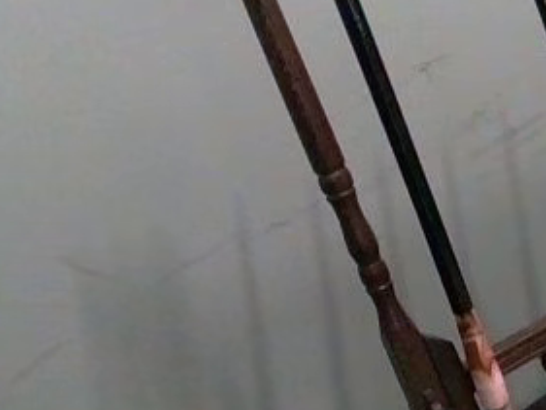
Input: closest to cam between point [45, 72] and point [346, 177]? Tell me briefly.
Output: Should be point [346, 177].
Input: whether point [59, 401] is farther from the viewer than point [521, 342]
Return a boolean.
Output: True
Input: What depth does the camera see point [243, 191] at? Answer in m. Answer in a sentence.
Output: Its depth is about 0.371 metres.
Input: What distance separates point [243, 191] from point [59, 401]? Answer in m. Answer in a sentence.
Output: It comes to 0.128 metres.
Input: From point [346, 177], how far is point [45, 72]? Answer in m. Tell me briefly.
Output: About 0.168 metres, straight-line.
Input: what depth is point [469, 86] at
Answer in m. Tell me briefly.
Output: 0.399 metres or so.
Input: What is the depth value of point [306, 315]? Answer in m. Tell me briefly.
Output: Roughly 0.383 metres.
